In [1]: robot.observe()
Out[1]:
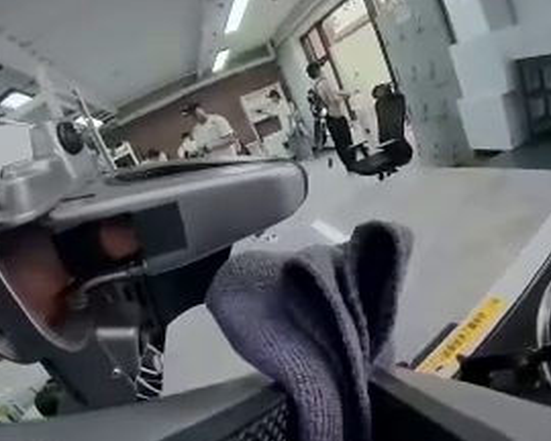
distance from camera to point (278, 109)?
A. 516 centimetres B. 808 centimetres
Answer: A
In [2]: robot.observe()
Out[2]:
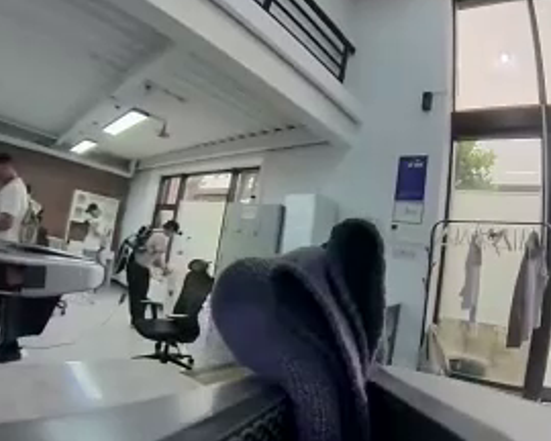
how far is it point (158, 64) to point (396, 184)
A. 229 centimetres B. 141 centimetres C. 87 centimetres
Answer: A
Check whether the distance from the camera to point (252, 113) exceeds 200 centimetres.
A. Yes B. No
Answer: A
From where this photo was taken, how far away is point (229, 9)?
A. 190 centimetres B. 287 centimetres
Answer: A
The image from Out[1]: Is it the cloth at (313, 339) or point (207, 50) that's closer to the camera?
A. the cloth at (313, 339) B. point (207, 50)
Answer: A
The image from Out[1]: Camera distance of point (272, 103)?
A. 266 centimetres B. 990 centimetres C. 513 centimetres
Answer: C
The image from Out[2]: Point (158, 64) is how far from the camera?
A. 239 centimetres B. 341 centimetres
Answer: A
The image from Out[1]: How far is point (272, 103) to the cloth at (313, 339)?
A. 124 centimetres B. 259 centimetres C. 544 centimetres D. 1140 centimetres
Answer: C
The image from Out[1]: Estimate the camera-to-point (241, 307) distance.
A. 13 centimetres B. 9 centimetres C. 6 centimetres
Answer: B
